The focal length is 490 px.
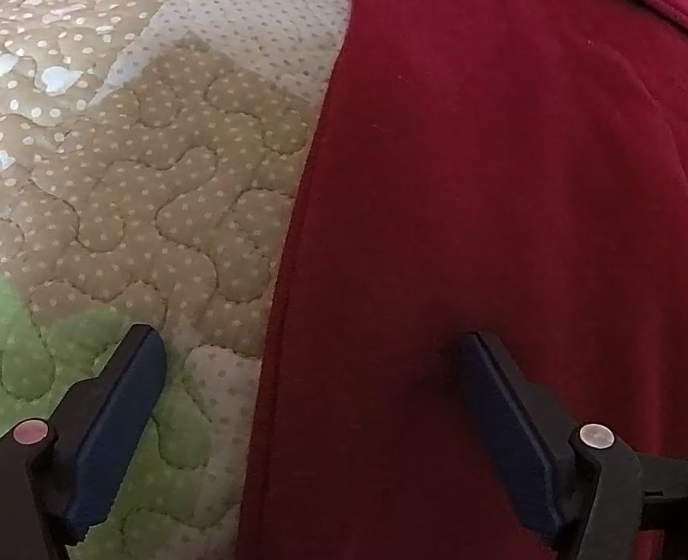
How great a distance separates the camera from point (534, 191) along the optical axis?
0.465ft

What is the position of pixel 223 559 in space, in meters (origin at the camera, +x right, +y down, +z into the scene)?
(-0.028, 0.069, 0.103)

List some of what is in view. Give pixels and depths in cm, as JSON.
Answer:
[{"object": "quilt", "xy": [64, 174], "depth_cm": 12.9}]

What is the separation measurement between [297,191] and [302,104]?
0.108ft

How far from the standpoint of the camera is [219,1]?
168 millimetres

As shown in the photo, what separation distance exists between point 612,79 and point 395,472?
0.566 ft

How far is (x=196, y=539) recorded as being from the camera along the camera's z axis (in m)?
0.103

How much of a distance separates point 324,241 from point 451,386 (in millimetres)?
48

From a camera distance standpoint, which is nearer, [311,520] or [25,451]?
[25,451]

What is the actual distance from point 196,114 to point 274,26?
0.051 m

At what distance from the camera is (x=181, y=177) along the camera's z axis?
0.137 m

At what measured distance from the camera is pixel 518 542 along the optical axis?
0.103 metres

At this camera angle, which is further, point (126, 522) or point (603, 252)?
point (603, 252)

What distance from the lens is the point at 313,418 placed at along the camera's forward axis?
10.9 cm

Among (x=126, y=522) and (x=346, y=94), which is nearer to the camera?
(x=126, y=522)

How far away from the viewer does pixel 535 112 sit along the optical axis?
6.11 inches

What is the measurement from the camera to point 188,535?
103 mm

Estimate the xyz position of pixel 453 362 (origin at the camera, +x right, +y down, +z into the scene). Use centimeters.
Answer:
(2.7, 2.1, 11.8)
